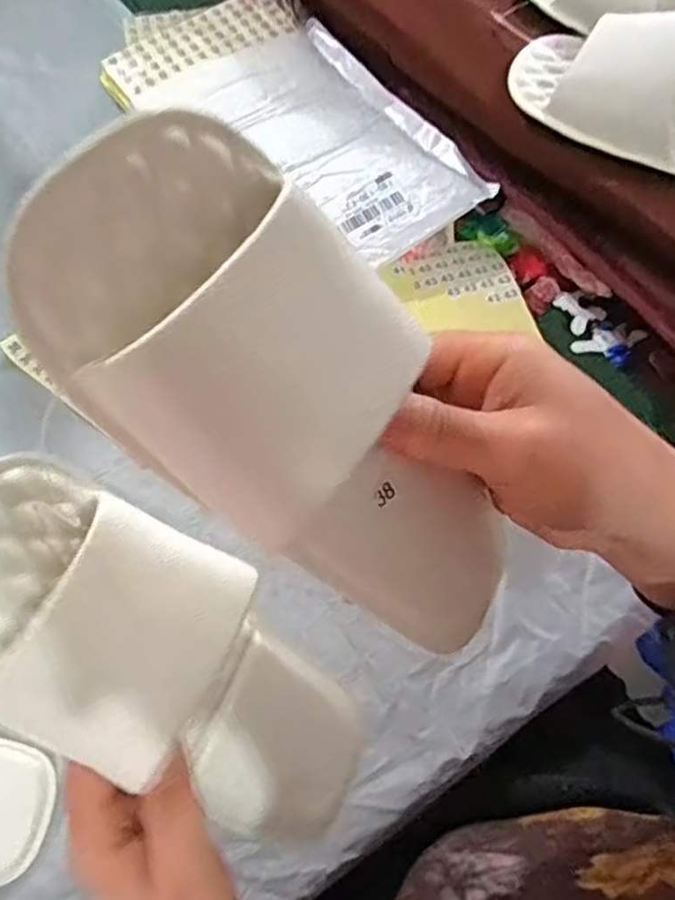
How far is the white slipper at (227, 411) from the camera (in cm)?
23.4
